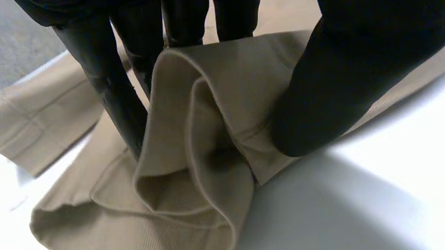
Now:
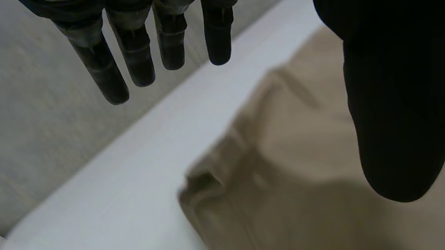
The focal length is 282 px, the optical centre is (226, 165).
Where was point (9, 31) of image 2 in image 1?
out of view
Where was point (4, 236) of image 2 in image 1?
out of view
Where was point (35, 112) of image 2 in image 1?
out of view
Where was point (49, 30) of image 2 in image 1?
out of view
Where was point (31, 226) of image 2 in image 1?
out of view
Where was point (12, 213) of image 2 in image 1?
out of view
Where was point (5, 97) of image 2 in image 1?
out of view
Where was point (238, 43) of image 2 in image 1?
out of view
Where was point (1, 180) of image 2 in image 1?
out of view
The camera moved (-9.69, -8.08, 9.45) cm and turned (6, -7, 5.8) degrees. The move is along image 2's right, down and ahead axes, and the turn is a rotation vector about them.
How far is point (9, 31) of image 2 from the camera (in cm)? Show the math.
Same point in image 1: out of view, so can't triangulate
Depth by eye ~ 49.1 cm
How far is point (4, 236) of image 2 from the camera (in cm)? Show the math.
Same point in image 1: out of view, so can't triangulate
Depth by eye ~ 57.9 cm
